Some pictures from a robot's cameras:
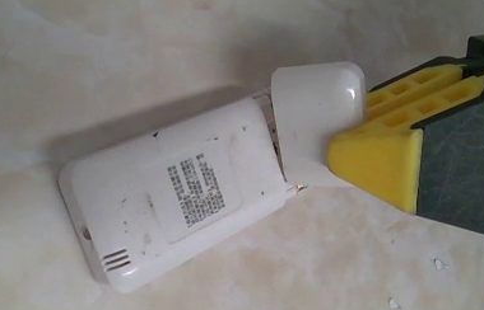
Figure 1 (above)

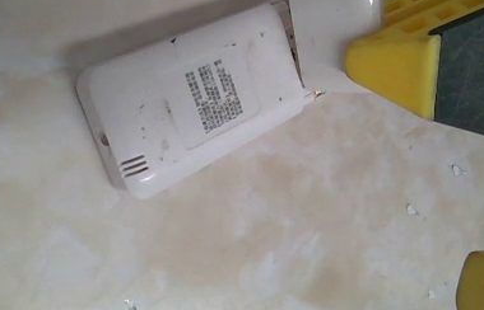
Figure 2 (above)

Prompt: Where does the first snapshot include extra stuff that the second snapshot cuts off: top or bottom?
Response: top

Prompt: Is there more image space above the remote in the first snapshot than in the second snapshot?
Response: yes

